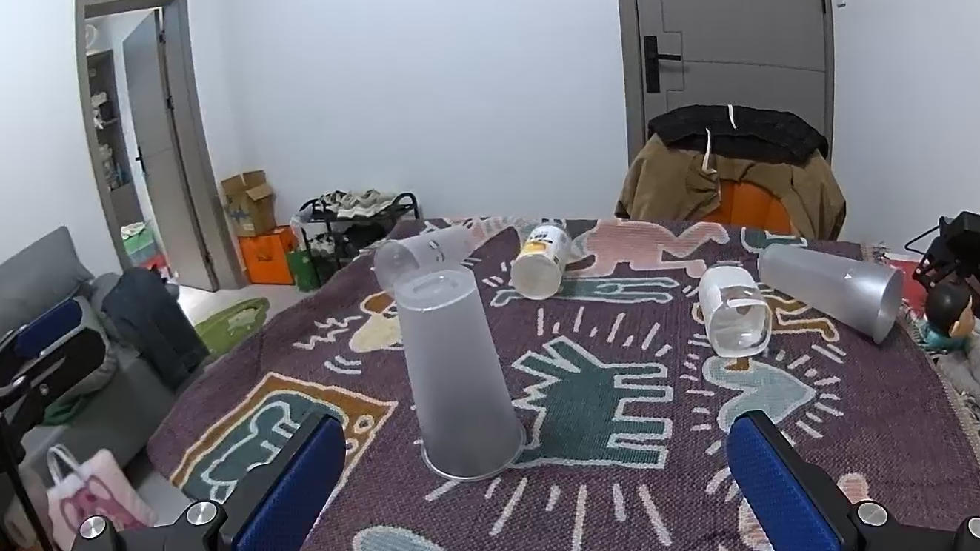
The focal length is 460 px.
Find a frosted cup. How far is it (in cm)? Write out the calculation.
Pixel: (472, 431)
Edges: (410, 383), (501, 367)
Apparent span = sqrt((501 - 410)**2 + (383 - 367)**2) = 92 px
True span ~ 6.4 cm
Depth = focal length * true span / apparent span = 460 * 6.4 / 92 = 32.0 cm
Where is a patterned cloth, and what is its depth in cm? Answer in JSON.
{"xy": [620, 548], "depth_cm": 25.7}
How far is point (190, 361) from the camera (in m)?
1.272
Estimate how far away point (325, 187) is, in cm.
227.5
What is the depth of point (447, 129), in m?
1.961
